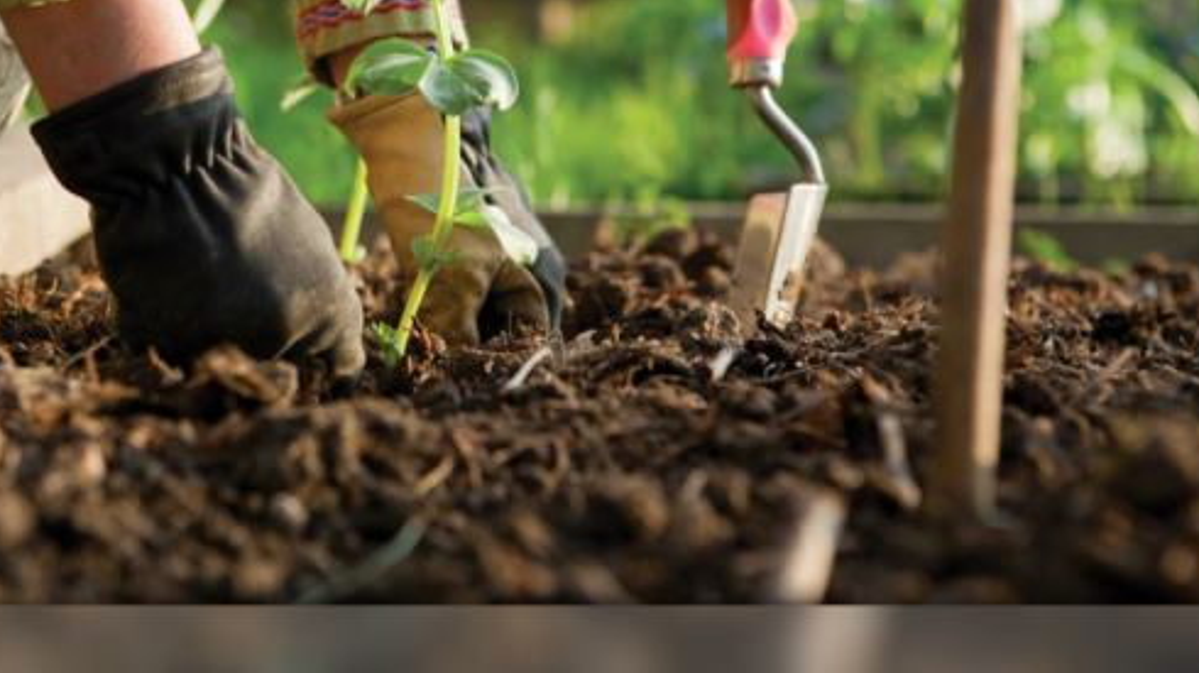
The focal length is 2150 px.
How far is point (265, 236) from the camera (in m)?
0.942
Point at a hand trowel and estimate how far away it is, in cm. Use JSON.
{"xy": [767, 33], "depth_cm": 107.9}
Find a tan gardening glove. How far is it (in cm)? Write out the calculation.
Location: (417, 172)
Endpoints: (363, 99), (500, 329)
Apparent span = √((500 − 363)² + (329 − 99)²) = 268 px
True span ≈ 13.5 cm
Distance from the camera = focal length × true span ÷ apparent span = 2150 × 13.5 ÷ 268 = 108.3 cm
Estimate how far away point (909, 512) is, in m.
0.813
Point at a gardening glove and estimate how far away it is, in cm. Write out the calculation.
Location: (201, 223)
Endpoints: (91, 99), (336, 375)
Apparent span = √((336 − 91)² + (375 − 99)²) = 369 px
True span ≈ 16.0 cm
Distance from the camera = focal length × true span ÷ apparent span = 2150 × 16.0 ÷ 369 = 93.2 cm
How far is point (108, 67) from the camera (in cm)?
93.3
